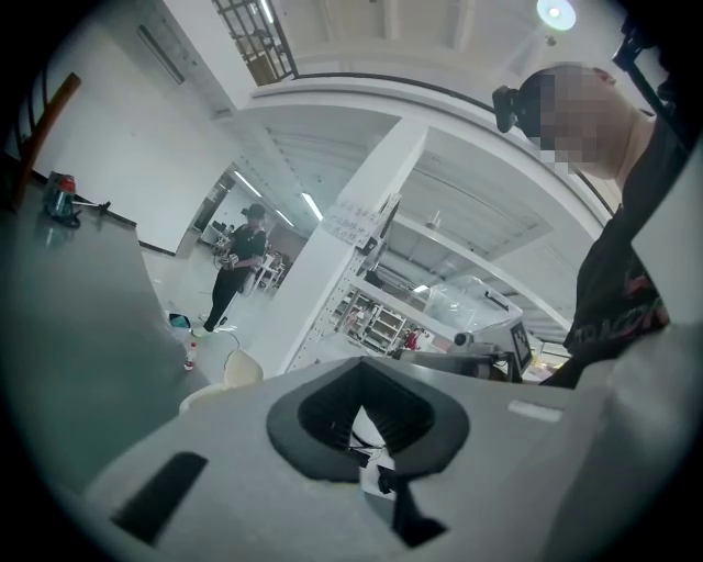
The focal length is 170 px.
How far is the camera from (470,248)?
230.2cm

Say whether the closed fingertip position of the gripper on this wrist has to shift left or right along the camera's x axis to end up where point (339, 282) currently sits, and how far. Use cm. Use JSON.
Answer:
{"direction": "left", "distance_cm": 8.8}

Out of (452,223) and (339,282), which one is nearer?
(339,282)

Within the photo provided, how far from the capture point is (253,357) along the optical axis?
2.476ft

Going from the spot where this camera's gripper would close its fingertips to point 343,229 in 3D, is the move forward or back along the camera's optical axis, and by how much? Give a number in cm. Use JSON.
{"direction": "forward", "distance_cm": 69.7}

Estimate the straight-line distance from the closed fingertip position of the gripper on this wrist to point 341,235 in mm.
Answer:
748

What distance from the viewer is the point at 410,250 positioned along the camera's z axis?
1.225 metres

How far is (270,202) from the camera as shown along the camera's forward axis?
13.722 feet

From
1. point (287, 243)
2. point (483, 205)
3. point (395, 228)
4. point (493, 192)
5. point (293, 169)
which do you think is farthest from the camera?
point (287, 243)

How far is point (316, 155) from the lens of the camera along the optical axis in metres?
2.207

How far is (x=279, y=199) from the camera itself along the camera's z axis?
13.543 feet

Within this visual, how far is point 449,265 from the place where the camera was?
3.463 feet

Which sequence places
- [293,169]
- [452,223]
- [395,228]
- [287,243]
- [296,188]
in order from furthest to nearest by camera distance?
[287,243]
[296,188]
[293,169]
[452,223]
[395,228]

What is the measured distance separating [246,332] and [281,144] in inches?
128.08

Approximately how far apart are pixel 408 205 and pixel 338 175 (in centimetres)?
124.1

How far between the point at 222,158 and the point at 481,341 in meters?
4.575

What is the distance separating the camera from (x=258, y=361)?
2.461 feet

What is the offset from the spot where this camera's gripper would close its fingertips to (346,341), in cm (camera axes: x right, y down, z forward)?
(-7.2, 42.5, 109.4)

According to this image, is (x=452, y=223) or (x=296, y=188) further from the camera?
(x=296, y=188)

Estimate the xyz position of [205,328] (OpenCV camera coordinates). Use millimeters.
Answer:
(-1882, 634, 1631)

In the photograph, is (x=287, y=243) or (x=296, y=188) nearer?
(x=296, y=188)

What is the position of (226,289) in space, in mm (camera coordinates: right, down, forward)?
(-1523, 126, 1683)

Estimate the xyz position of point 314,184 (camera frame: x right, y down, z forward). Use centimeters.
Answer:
(-84.0, -195.4, 313.1)

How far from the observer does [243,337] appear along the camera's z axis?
87.61 inches

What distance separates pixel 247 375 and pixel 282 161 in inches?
139.48

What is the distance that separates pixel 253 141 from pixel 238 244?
2565 millimetres

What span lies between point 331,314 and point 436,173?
1772 millimetres
